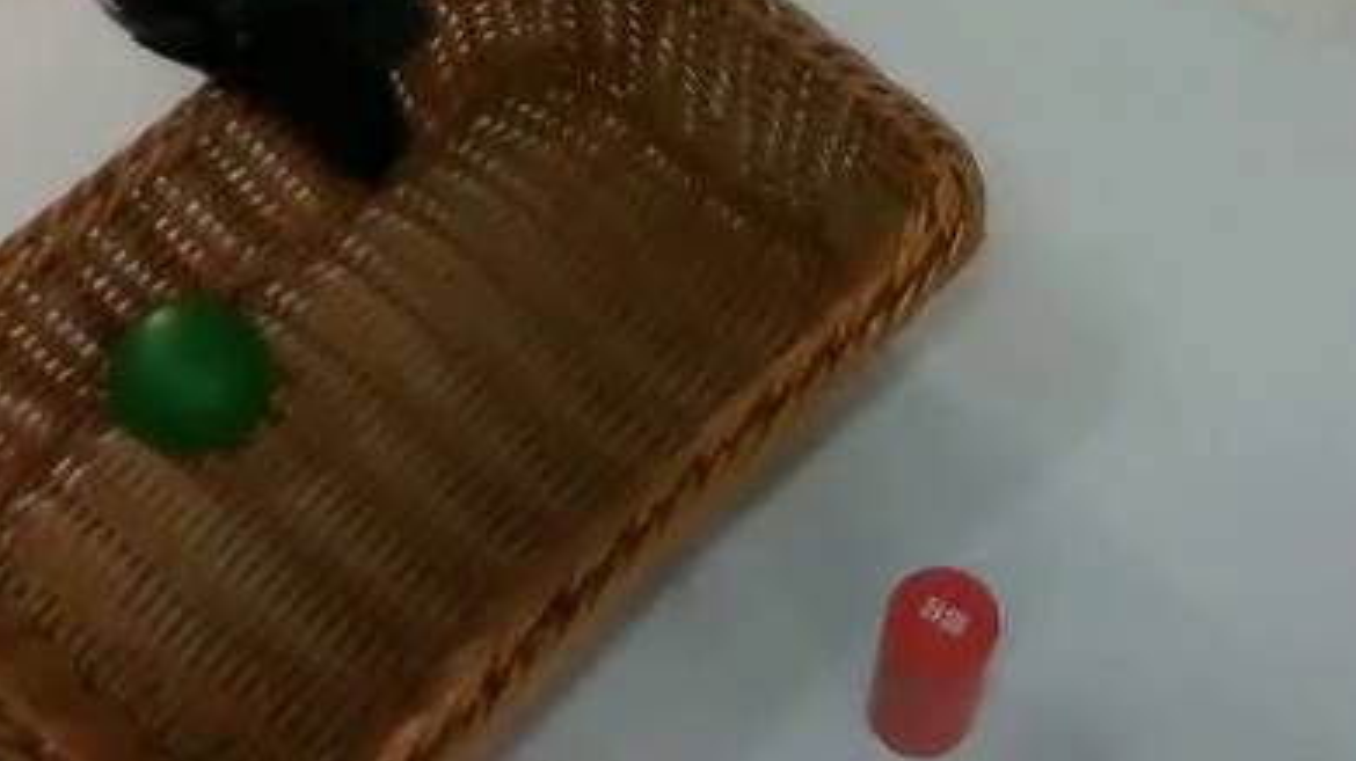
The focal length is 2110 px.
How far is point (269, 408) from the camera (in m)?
0.632
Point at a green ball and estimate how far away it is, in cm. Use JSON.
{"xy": [192, 366], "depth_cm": 59.5}
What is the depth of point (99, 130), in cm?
70.1
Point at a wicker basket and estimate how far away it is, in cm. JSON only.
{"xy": [662, 210], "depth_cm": 68.1}
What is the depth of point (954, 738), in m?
0.581
